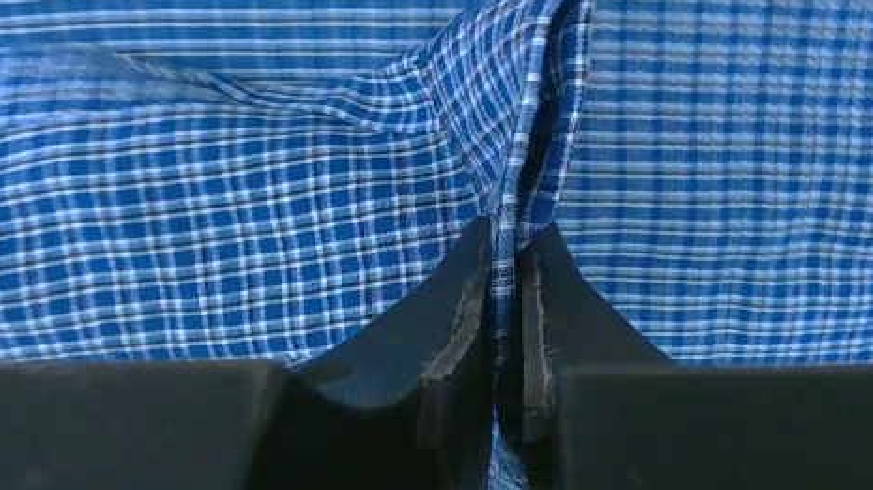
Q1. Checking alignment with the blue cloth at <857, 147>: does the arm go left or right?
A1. right

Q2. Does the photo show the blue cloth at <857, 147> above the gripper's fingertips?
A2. Yes.

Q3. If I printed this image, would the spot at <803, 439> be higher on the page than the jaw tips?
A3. No.

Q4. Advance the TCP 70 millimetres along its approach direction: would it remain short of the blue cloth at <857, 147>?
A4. No.

